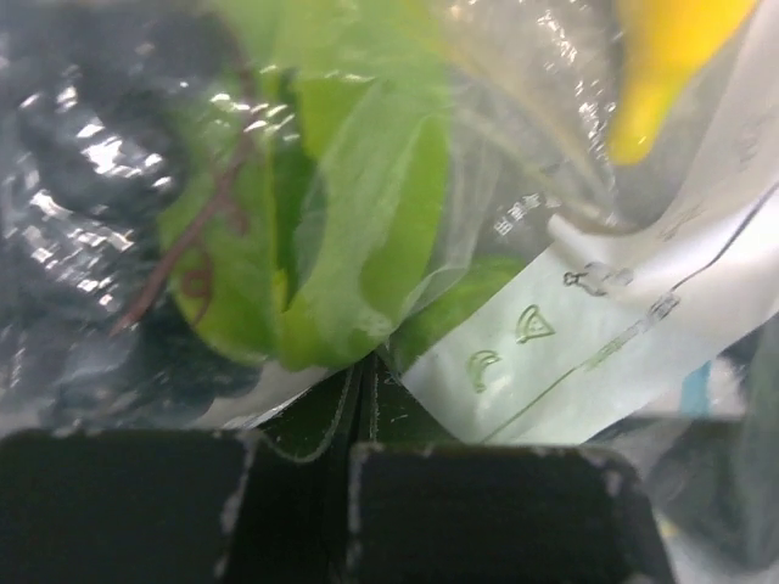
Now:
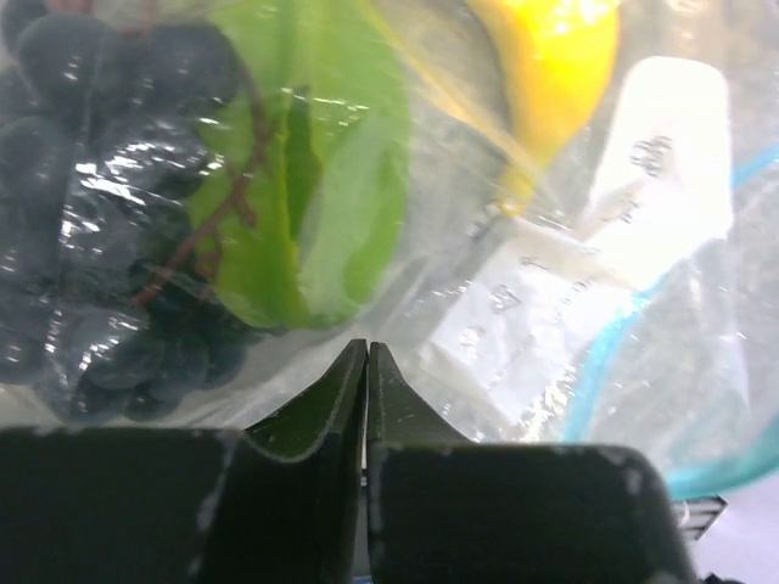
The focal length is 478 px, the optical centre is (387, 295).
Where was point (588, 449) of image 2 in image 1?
on the gripper
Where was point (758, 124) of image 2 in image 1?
out of view
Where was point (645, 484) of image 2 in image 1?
on the gripper
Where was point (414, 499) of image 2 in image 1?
on the gripper
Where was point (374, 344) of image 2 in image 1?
moved
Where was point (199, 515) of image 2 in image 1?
on the gripper
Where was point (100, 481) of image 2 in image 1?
on the gripper
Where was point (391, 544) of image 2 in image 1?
on the gripper
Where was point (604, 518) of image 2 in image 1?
on the gripper
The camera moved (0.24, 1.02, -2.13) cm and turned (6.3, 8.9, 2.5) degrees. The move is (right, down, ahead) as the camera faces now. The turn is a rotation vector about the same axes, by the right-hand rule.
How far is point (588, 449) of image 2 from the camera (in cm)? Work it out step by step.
Same point in image 1: it moves with the camera, so can't triangulate
Depth ≈ 3.4 cm
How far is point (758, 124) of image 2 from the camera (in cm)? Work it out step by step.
Same point in image 1: out of view, so can't triangulate
Depth ≈ 26.9 cm
